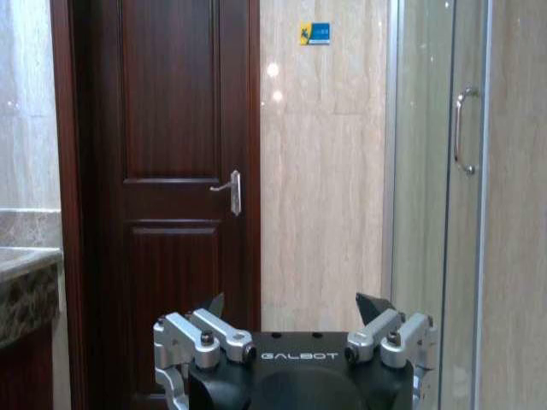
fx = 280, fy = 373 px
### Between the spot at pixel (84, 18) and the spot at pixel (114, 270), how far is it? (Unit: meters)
0.816m or so.

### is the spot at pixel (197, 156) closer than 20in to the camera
no

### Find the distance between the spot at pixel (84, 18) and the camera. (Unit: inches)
I'd say 45.4in.

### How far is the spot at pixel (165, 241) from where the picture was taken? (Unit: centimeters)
The camera is 124.1cm from the spot at pixel (165, 241).

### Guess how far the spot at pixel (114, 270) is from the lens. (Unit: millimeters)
Roughly 1245mm.

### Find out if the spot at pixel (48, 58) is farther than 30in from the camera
yes

